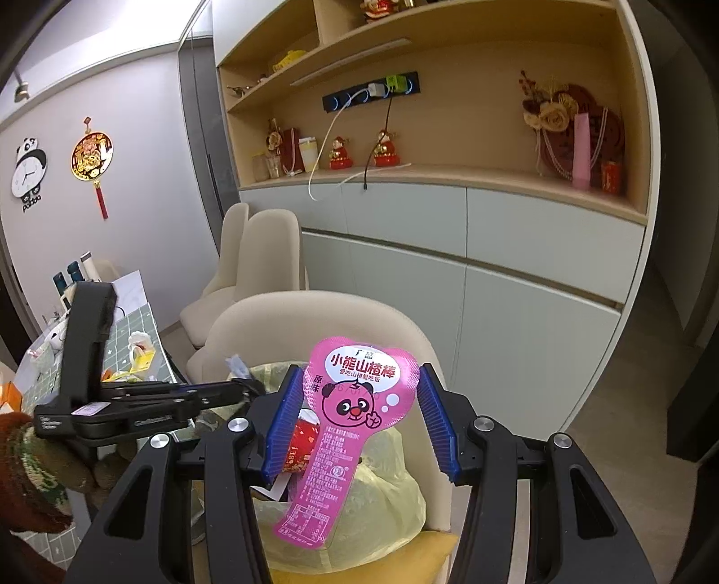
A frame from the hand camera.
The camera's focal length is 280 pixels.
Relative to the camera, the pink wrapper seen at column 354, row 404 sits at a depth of 11.1cm.
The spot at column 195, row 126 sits 141.3cm from the camera.
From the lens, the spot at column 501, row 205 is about 52.0cm away.
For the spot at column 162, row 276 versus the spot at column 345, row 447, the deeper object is the spot at column 162, row 276.
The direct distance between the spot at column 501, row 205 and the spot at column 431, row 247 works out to 23.3cm.
